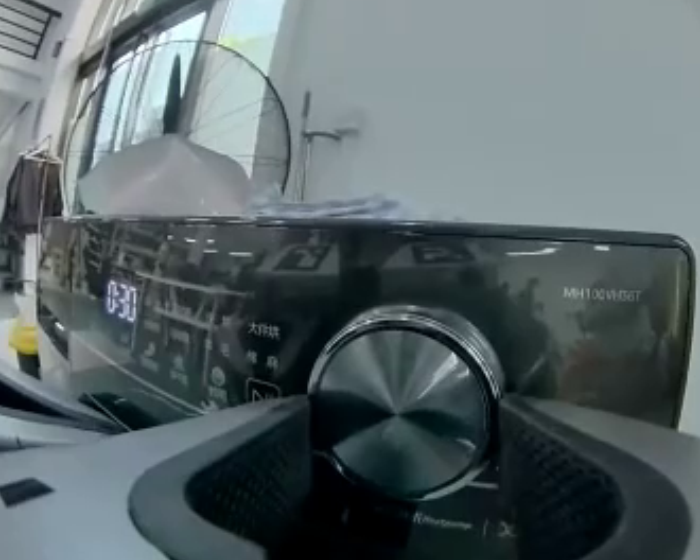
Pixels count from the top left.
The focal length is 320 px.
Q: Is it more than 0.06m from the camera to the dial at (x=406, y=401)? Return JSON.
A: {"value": true}
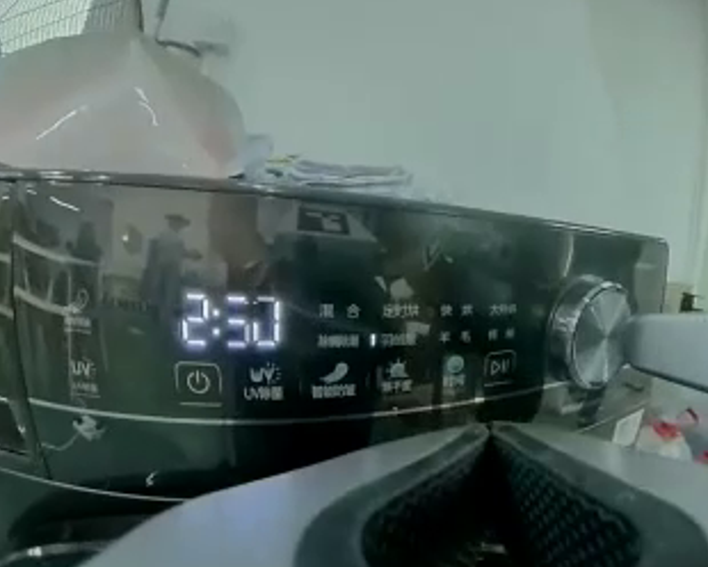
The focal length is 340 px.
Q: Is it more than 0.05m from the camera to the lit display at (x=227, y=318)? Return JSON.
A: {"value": true}
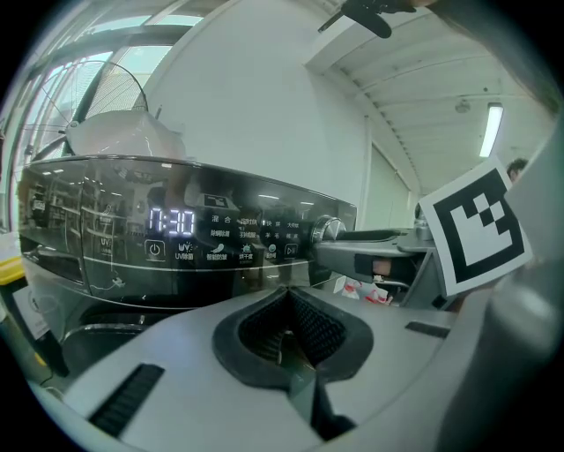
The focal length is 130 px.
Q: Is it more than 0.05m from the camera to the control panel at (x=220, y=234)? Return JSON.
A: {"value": true}
